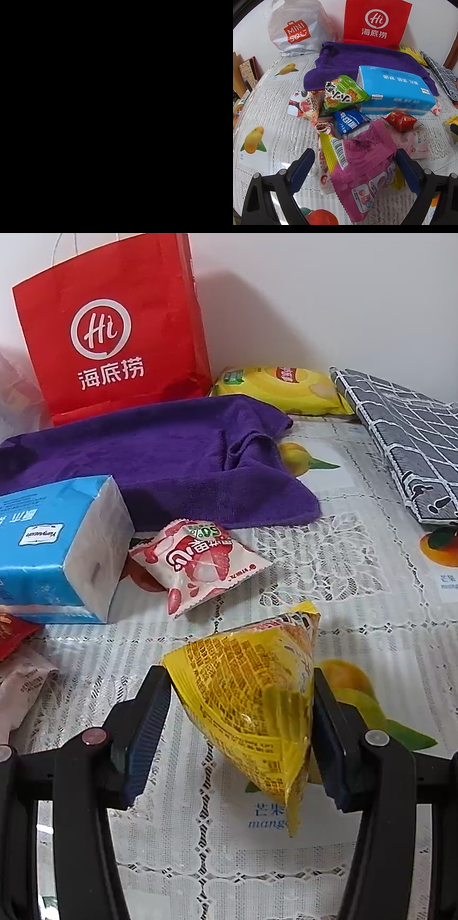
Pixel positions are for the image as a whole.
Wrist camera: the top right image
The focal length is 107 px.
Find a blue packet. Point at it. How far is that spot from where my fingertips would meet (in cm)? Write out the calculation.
Where the fingertips would meet: pixel (355, 148), depth: about 13.1 cm
Blue packet: pixel (347, 122), depth: about 16.2 cm
Ahead = object depth - fingertip depth = 16.2 - 13.1 = 3.1 cm
Right of the fingertips: about -1.1 cm
Down from the fingertips: about -3.2 cm
Distance = sqrt(ahead^2 + right^2 + down^2) = sqrt(3.1^2 + (-1.1)^2 + (-3.2)^2) = 4.6 cm
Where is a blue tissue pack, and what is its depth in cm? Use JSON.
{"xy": [393, 91], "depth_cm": 15.6}
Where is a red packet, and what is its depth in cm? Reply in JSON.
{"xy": [401, 121], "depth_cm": 15.8}
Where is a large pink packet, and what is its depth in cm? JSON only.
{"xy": [364, 159], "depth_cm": 9.0}
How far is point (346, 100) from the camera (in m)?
0.15
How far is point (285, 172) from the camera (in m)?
0.06
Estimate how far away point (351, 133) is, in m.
0.17
